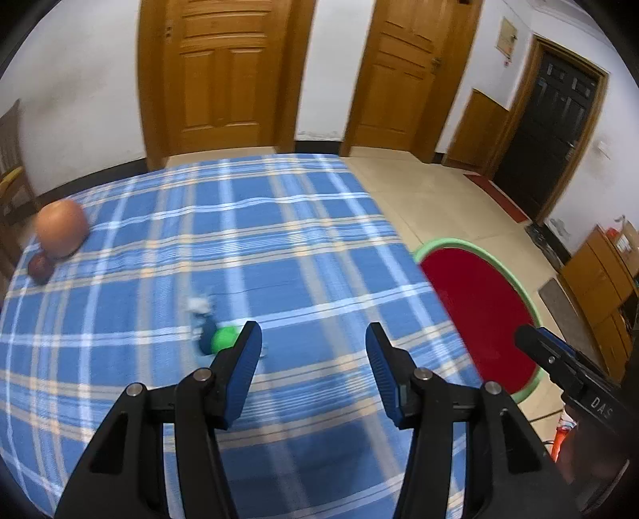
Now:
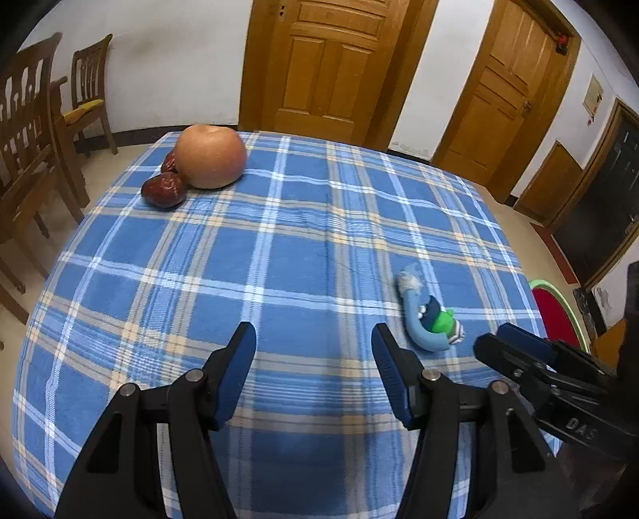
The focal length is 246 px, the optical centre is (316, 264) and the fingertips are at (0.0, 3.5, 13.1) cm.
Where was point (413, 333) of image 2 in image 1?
[193, 356]
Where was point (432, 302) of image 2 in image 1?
[206, 321]
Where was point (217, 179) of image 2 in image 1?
[67, 246]
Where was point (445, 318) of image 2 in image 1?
[224, 334]
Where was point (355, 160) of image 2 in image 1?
[187, 180]
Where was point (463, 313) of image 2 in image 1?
[280, 319]
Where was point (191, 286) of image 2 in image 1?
[56, 342]
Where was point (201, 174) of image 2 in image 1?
[54, 247]
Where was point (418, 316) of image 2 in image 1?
[193, 339]
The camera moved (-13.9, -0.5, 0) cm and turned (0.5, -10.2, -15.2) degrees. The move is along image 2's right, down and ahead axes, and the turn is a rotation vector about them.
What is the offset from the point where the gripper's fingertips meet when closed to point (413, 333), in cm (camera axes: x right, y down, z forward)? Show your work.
Same point in image 1: (193, 356)
Lens distortion: too large to triangulate
Estimated depth: about 15.8 cm
Right of the camera: about 6.8 cm
Down from the camera: about 4.9 cm
From the fingertips = (right, down, depth) - fingertips = (6.8, 4.9, 15.8) - (0.0, 3.5, 13.1) = (6.8, 1.4, 2.7) cm
Would the fingertips close on that exact spot? no
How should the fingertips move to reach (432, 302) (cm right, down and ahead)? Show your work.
Same point in image 1: (206, 321)
Lens distortion: too large to triangulate
Estimated depth: about 16.4 cm
Right of the camera: about 8.5 cm
Down from the camera: about 2.8 cm
From the fingertips = (right, down, depth) - fingertips = (8.5, 2.8, 16.4) - (0.0, 3.5, 13.1) = (8.5, -0.7, 3.3) cm
Would the fingertips close on that exact spot? no
